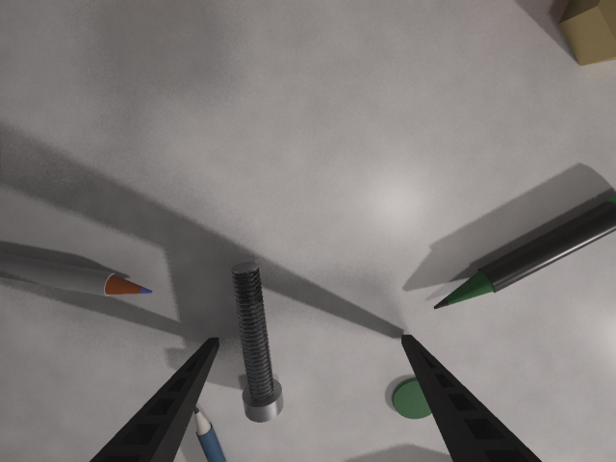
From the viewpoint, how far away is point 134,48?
120 mm

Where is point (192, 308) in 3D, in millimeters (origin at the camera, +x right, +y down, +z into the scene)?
(-54, 36, 149)

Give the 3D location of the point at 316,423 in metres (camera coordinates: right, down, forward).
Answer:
(0.004, 0.100, 0.167)

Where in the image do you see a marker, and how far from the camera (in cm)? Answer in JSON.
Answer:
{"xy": [538, 253], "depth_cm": 13.2}

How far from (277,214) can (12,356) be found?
0.147m

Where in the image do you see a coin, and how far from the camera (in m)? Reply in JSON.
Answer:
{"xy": [410, 400], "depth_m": 0.162}

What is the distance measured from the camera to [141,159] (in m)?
0.131

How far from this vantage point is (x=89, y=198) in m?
0.135

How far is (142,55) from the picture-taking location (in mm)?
121

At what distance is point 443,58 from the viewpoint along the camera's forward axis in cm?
12.2

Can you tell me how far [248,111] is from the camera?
126 millimetres

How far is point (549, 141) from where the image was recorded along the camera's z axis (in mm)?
131

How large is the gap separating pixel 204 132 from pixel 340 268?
81 millimetres

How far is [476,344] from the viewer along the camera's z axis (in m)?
0.156

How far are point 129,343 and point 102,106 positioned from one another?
0.349ft

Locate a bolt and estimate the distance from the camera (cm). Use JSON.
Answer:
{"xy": [255, 346], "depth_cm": 13.9}
